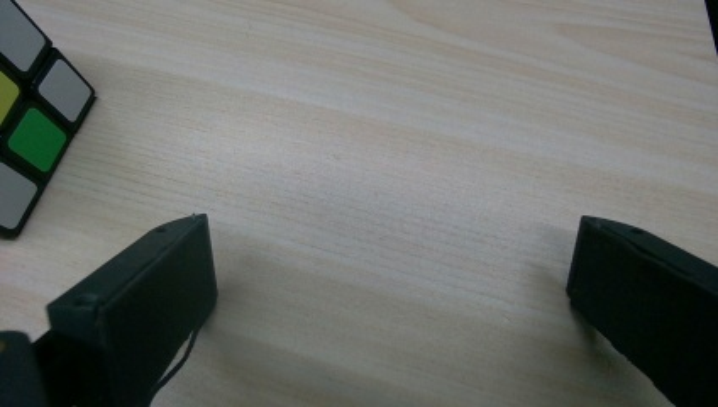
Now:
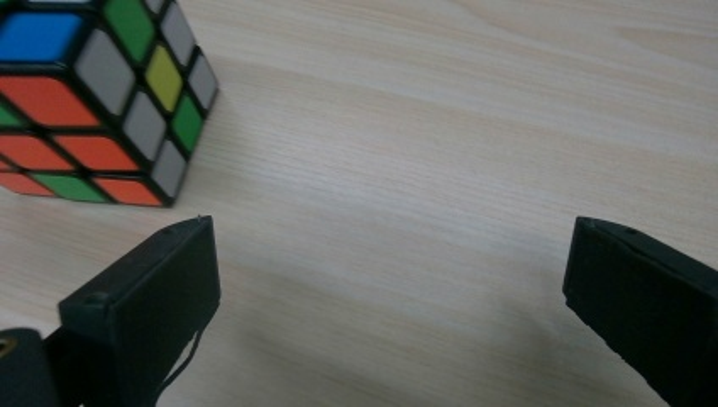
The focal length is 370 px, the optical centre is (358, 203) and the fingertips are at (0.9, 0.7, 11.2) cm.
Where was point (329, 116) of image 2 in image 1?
[217, 128]
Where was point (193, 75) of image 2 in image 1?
[46, 82]
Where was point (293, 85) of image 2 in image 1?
[183, 92]
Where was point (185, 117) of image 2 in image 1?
[33, 133]
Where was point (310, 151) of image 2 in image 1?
[189, 170]
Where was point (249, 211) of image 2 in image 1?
[107, 242]
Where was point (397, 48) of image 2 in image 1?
[307, 48]
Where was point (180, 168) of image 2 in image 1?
[31, 193]
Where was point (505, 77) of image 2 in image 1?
[425, 80]
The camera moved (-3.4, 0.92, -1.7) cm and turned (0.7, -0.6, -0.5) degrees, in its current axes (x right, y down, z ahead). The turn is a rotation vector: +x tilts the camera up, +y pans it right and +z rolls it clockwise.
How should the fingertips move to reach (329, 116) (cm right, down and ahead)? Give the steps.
Match in image 1: (217, 128)
Lens distortion: small
Without the rotation = (217, 128) rotated by (-0.7, 0.6, 0.5) degrees = (222, 132)
Shift in x = 222 - 329 = -107 px
Pixels from centre = 222 - 358 = -136 px
Depth = (focal length * move right - pixels from centre * move ahead) / shift = (370 * (-3.4) - (-136) * (-1.7)) / (-107) = (-1258 - 231.2) / (-107) = -1489.2 / (-107) = 13.9 cm
Right of the camera = (x - centre x) * depth / focal length = (329 - 358) * 13.9 / 370 = -1.1 cm
Down from the camera = (y - centre y) * depth / focal length = (116 - 203) * 13.9 / 370 = -3.3 cm
From the fingertips = (right, down, depth) - fingertips = (-1.1, -3.3, 13.9) - (0.9, 0.7, 11.2) = (-2.0, -4.0, 2.7) cm
Between the fingers? no
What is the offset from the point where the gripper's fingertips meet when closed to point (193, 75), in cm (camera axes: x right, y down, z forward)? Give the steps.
Match in image 1: (46, 82)
Lens distortion: small
Without the rotation = (46, 82) rotated by (-0.7, 0.6, 0.5) degrees = (55, 85)
Shift in x = 55 - 193 = -138 px
Pixels from centre = 55 - 358 = -303 px
Depth = (focal length * move right - pixels from centre * move ahead) / shift = (370 * (-3.4) - (-303) * (-1.7)) / (-138) = (-1258 - 515.1) / (-138) = -1773.1 / (-138) = 12.8 cm
Right of the camera = (x - centre x) * depth / focal length = (193 - 358) * 12.8 / 370 = -5.7 cm
Down from the camera = (y - centre y) * depth / focal length = (75 - 203) * 12.8 / 370 = -4.4 cm
From the fingertips = (right, down, depth) - fingertips = (-5.7, -4.4, 12.8) - (0.9, 0.7, 11.2) = (-6.6, -5.1, 1.6) cm
Between the fingers? no
